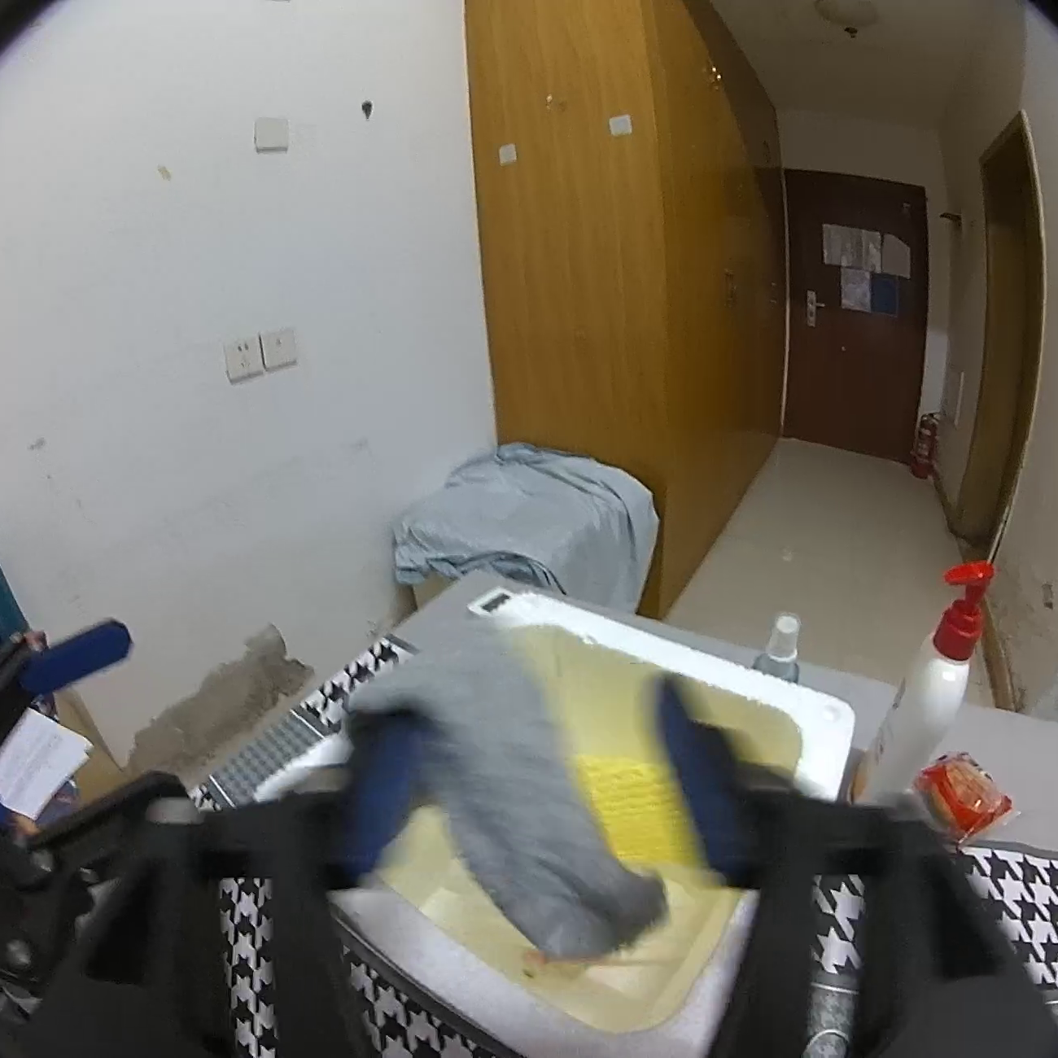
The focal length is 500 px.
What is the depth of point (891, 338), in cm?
255.9
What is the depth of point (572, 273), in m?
1.209
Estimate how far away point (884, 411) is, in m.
2.817
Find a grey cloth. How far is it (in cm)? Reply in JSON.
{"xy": [563, 523], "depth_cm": 120.3}
